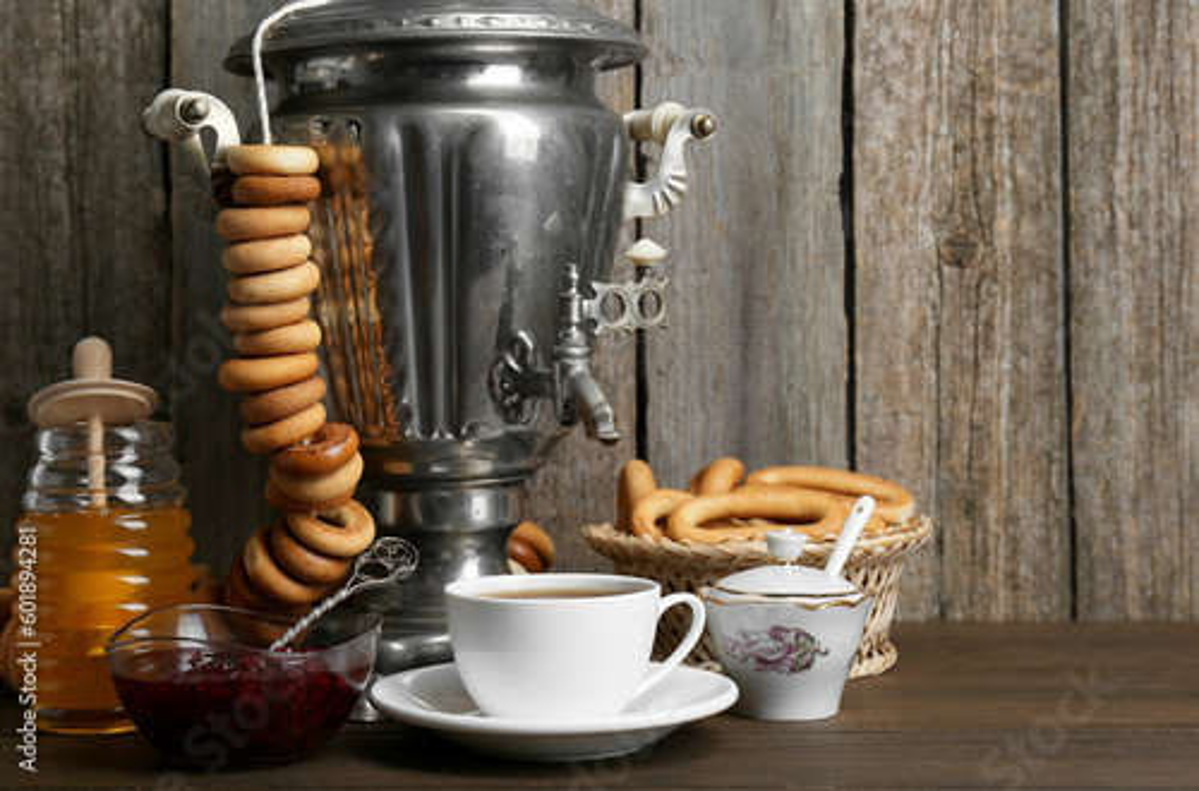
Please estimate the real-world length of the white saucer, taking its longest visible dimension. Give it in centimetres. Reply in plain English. close to 14.6 cm
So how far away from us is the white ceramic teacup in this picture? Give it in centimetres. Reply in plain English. It's about 90.8 cm away.
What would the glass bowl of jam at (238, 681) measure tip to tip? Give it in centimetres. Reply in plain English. close to 10.6 cm
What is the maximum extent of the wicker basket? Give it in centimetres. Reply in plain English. About 15.2 cm, I think.
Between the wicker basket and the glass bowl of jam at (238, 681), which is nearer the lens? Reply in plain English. That would be the glass bowl of jam.
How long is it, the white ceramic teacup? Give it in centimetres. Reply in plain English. Around 10.3 cm long.
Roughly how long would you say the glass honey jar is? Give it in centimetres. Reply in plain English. It measures roughly 17.9 cm.
